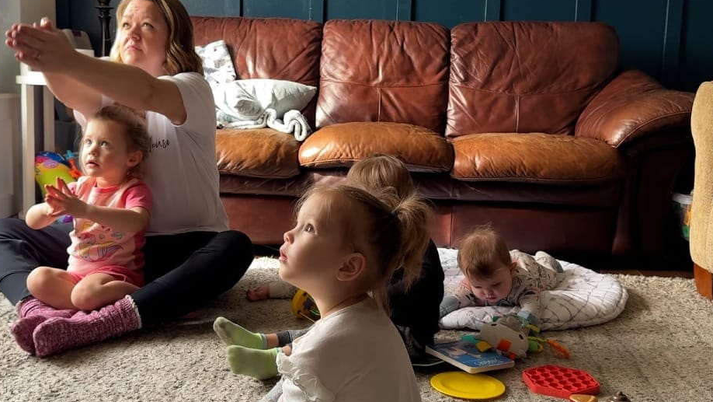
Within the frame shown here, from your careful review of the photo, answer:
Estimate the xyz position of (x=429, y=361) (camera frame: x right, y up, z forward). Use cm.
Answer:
(17, -37, 188)

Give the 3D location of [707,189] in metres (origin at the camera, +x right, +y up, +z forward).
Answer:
(1.10, 0.04, 2.56)

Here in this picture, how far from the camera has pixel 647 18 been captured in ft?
13.0

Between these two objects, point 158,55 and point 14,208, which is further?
point 14,208

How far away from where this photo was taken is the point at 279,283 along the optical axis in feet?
7.99

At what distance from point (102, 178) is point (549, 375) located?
1206 millimetres

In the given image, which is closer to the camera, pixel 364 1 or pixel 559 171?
pixel 559 171

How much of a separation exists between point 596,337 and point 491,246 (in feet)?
1.21

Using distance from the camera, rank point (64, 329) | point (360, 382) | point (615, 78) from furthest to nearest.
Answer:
point (615, 78) → point (64, 329) → point (360, 382)

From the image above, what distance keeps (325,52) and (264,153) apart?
97 centimetres

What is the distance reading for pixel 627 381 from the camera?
6.09ft

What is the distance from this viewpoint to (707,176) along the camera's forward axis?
2.54 metres

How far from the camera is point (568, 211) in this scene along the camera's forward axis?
2982 millimetres

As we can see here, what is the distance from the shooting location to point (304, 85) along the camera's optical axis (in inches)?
138

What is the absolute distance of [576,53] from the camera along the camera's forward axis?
360 centimetres

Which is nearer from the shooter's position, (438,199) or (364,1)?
(438,199)

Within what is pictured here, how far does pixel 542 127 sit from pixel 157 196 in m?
2.00

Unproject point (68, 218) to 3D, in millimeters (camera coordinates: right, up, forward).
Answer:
(-1155, -72, 3166)

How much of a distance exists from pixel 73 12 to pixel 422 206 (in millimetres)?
3452

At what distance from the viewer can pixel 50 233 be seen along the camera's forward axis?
2300 mm

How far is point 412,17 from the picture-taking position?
4044 mm

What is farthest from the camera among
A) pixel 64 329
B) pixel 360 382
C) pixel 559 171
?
pixel 559 171

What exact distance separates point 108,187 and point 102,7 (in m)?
2.08
